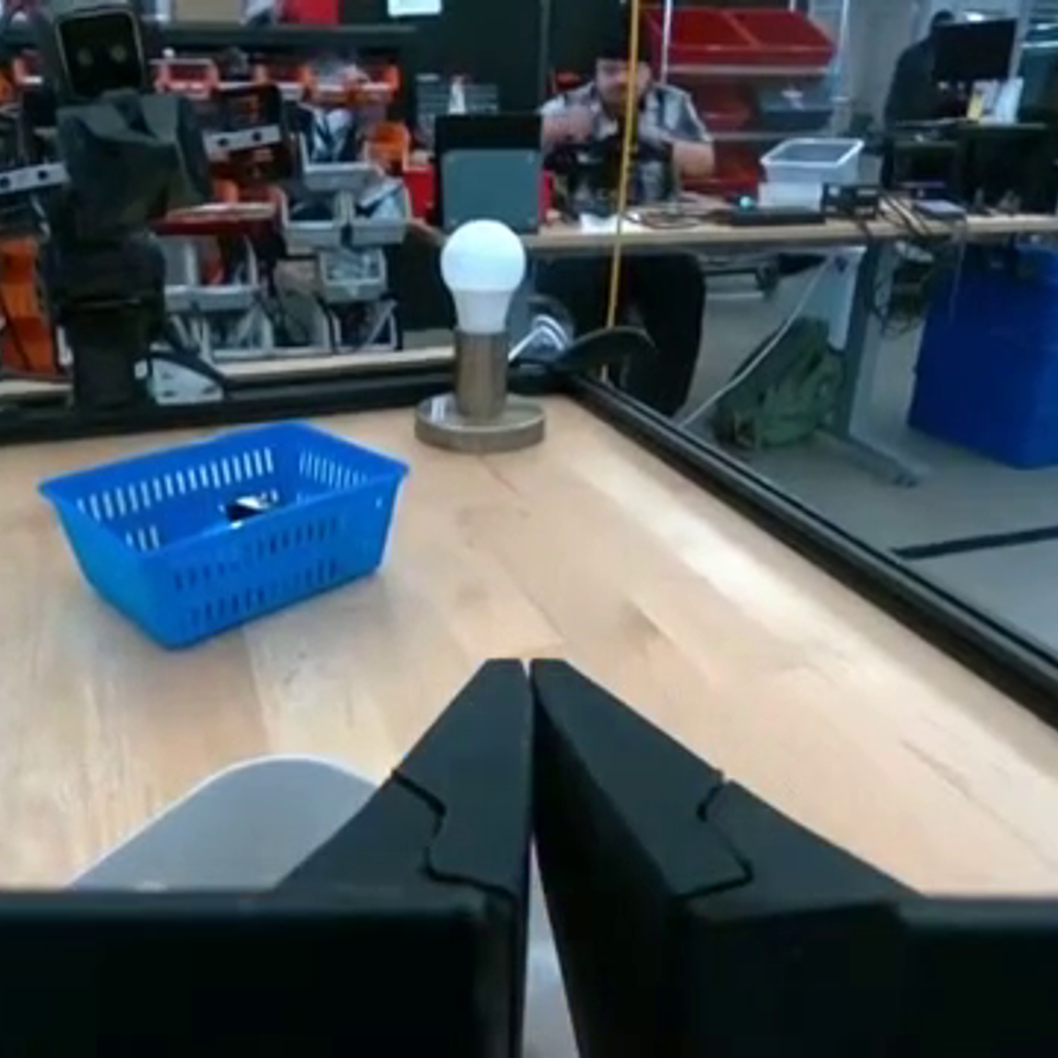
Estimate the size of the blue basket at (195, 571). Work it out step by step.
Real size ≈ 15.6 cm
Edges: (84, 570), (395, 491)
Size in the image = sqrt((395 - 84)^2 + (570 - 491)^2) = 321 px
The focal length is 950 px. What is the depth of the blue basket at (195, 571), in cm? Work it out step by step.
Distance = focal length * real size / size in the image = 950 * 15.6 / 321 = 46.2 cm
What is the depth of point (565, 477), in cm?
62.5
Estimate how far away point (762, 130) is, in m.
3.900
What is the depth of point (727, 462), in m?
0.605
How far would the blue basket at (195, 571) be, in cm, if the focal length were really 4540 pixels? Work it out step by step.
Distance = focal length * real size / size in the image = 4540 * 15.6 / 321 = 220.6 cm
